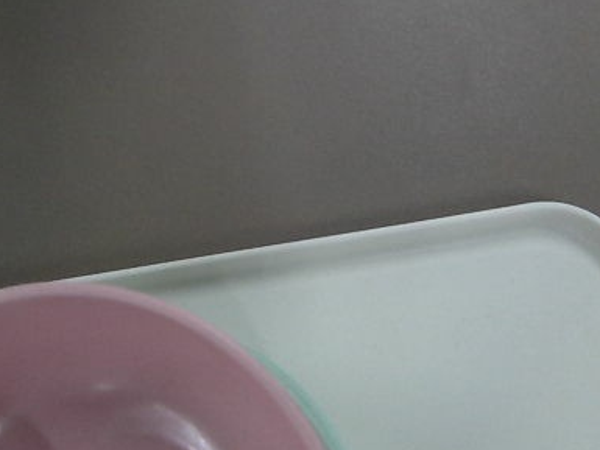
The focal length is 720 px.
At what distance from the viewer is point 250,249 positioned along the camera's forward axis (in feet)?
0.93

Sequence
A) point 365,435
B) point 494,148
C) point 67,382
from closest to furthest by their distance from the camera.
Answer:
1. point 67,382
2. point 365,435
3. point 494,148

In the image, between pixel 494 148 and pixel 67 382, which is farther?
pixel 494 148

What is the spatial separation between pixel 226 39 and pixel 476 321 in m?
0.15

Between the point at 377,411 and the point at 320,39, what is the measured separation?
154 mm

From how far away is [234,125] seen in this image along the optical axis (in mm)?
298

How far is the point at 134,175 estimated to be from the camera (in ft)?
0.97

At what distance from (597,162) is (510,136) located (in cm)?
3.6

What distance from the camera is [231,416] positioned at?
0.25m

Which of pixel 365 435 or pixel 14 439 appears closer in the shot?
pixel 14 439

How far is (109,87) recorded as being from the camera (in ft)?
0.99

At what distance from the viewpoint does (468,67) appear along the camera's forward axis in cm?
30.0

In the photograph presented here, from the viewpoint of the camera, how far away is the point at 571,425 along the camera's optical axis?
272 millimetres

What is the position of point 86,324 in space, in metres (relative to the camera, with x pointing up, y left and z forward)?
(-0.032, 0.068, 0.229)

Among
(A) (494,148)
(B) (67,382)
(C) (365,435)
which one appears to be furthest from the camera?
(A) (494,148)

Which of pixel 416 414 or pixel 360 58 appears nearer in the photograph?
pixel 416 414

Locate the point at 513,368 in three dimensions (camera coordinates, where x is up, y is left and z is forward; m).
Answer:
(-0.054, -0.081, 0.276)

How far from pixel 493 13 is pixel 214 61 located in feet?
0.40

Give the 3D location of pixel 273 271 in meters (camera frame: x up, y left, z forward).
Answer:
(-0.018, 0.010, 0.285)

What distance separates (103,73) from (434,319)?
0.17 metres

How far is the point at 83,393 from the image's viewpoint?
246mm

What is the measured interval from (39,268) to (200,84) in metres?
0.10

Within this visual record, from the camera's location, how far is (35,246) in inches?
11.43
